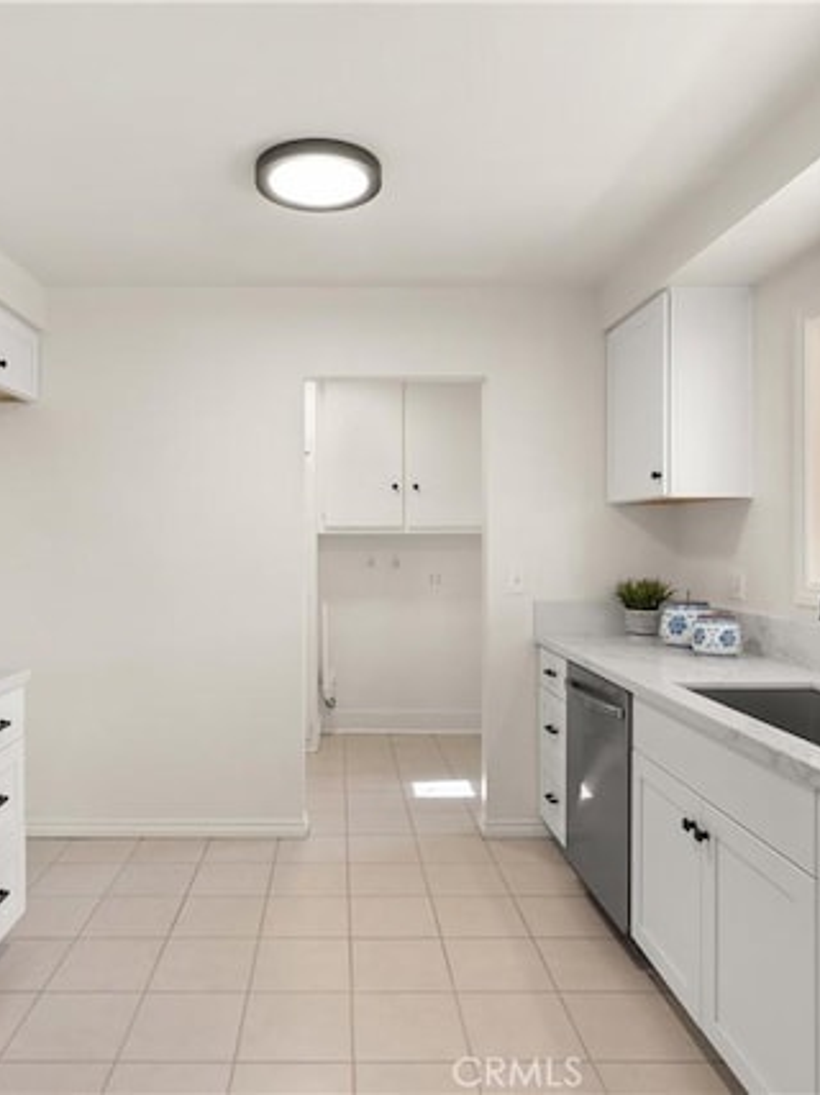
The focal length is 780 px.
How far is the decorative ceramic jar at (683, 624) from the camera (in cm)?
296.3
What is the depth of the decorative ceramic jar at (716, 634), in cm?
272.5
